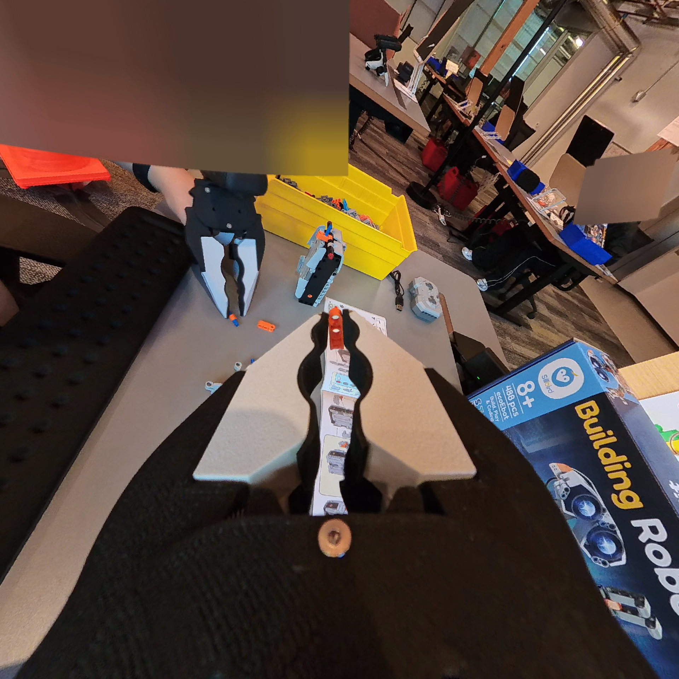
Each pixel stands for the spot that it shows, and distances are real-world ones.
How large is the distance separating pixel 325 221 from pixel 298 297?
0.491 ft

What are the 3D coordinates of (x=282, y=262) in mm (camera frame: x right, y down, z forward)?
(-99, -133, 494)

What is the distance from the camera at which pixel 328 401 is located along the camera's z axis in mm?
375

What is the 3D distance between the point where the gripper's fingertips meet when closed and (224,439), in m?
0.094

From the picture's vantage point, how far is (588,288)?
464.6cm

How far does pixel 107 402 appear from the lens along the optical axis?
26.4 centimetres

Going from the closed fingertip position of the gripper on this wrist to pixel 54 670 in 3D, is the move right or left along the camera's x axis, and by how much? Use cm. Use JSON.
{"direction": "left", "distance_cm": 3.8}

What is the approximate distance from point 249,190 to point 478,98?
4.751m

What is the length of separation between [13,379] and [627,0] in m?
7.952

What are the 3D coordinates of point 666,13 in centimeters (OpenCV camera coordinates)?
(474.3, -472.7, 412.8)

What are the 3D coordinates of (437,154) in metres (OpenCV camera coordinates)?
(1.350, -2.546, 3.918)

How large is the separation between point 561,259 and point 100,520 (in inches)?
106.87

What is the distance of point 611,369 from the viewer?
11.79 inches

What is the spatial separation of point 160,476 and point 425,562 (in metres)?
0.057

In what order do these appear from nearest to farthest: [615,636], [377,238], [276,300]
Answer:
1. [615,636]
2. [276,300]
3. [377,238]

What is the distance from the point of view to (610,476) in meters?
0.241

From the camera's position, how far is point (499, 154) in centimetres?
281.0

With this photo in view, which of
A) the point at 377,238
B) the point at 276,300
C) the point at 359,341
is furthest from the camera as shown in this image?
the point at 377,238

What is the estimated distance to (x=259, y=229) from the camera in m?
0.373

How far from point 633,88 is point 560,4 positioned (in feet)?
14.968

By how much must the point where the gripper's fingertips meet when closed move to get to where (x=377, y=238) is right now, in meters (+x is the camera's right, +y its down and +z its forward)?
(0.071, -0.170, 0.362)

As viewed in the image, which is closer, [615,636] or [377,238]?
[615,636]

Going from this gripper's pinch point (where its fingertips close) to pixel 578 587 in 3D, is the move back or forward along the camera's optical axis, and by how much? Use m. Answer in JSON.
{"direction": "back", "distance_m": 0.106}

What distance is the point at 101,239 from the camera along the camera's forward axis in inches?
13.23

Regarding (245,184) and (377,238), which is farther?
(377,238)

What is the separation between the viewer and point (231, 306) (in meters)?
0.397

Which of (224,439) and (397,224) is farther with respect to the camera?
(397,224)
